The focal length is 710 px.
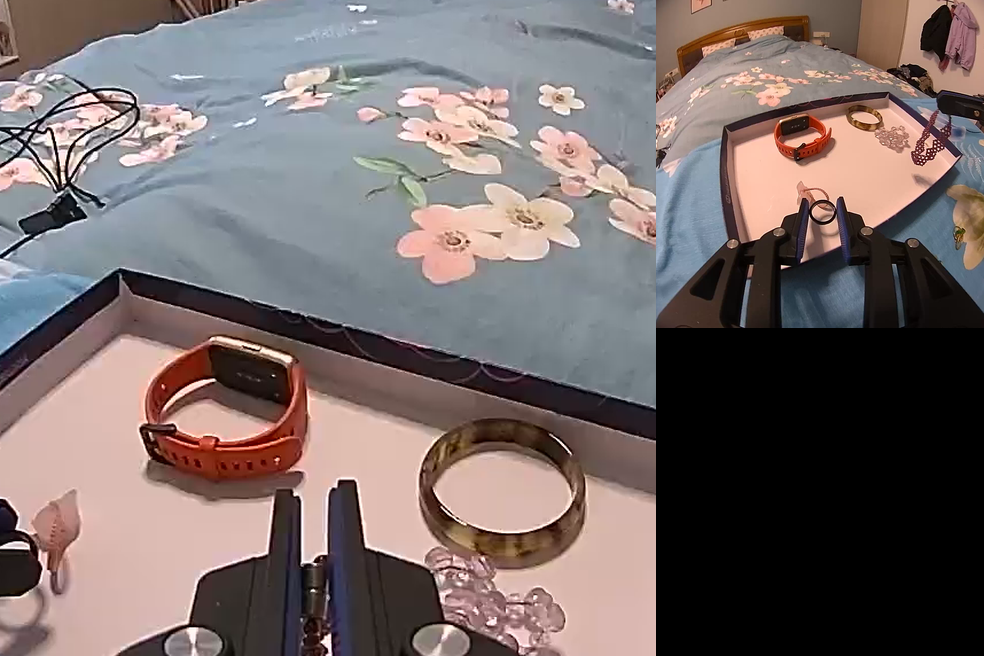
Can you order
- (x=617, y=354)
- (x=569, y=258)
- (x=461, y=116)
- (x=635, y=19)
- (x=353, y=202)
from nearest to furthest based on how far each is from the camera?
(x=617, y=354) < (x=569, y=258) < (x=353, y=202) < (x=461, y=116) < (x=635, y=19)

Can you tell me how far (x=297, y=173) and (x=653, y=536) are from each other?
0.44 metres

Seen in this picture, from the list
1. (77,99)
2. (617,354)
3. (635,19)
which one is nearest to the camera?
(617,354)

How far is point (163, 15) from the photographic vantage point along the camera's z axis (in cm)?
278.7

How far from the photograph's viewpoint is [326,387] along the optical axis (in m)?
0.30

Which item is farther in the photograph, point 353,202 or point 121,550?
point 353,202

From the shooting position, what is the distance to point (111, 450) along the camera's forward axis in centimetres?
28.2

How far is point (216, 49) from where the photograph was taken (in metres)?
1.17

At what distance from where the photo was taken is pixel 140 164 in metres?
0.82

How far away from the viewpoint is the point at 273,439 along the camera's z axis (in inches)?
10.36

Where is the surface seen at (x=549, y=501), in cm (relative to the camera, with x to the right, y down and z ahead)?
(8.2, 6.4, 24.6)

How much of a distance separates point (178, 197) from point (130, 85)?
0.60m

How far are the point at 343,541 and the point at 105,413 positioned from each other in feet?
0.73

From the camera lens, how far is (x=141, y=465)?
27.4 centimetres

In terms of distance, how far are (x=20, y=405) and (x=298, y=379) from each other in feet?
0.43

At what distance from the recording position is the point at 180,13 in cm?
279.9

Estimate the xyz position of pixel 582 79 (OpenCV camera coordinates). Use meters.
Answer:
(0.347, -0.338, 0.875)

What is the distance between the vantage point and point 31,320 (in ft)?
1.20

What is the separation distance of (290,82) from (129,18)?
2.12 m

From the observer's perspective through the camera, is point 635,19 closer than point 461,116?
No

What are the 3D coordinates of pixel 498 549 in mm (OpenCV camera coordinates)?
(58, 75, 226)

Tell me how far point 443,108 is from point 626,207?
0.24 m

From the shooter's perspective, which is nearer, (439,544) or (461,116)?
(439,544)
